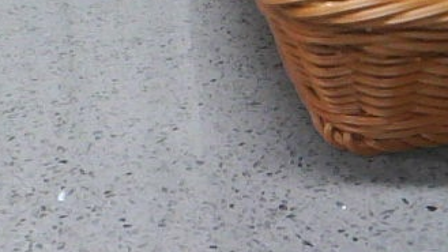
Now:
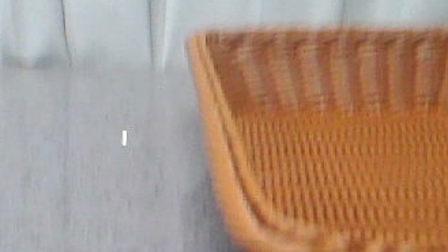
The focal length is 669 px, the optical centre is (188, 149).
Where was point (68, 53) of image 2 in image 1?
out of view
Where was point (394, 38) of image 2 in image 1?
out of view
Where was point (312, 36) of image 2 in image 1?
out of view
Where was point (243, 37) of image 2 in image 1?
out of view
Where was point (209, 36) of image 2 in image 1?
out of view
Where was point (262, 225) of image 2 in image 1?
out of view
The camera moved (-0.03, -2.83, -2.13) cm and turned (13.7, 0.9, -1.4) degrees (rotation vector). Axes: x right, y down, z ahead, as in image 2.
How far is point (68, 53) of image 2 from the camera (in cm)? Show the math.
Match in image 1: out of view, so can't triangulate
Depth by eye ≈ 65.0 cm
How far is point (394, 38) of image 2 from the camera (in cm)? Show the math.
Match in image 1: out of view, so can't triangulate
Depth by eye ≈ 50.1 cm
